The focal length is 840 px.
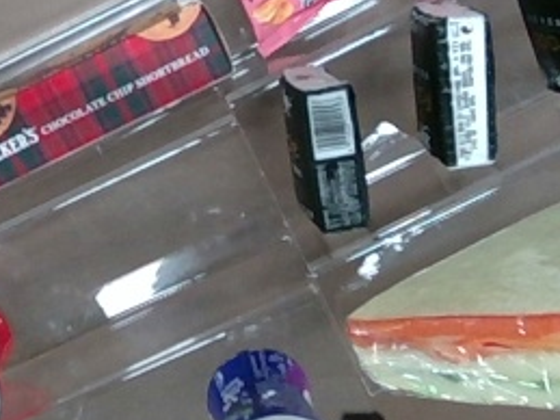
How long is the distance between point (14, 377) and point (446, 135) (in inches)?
11.84

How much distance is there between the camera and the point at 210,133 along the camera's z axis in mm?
517

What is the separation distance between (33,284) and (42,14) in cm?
17.3

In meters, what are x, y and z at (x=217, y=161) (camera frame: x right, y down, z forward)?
(-0.040, -0.031, 0.524)

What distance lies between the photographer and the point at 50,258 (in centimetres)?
52.5

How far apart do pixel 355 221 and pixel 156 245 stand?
16.1cm

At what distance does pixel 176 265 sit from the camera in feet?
1.778

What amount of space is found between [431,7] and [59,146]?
7.86 inches

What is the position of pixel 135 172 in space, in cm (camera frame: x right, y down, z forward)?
(-9.2, -2.4, 51.9)

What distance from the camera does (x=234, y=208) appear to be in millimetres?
536

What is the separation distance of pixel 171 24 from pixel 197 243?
0.579 ft

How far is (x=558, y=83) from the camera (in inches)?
17.59

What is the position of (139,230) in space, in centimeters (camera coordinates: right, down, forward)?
(-9.1, 1.3, 53.2)

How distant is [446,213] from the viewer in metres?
0.568

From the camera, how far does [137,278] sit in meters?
0.540

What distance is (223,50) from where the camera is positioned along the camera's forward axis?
41.5 cm

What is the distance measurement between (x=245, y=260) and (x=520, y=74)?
21.2cm

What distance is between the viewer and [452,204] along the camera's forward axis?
1.869 ft
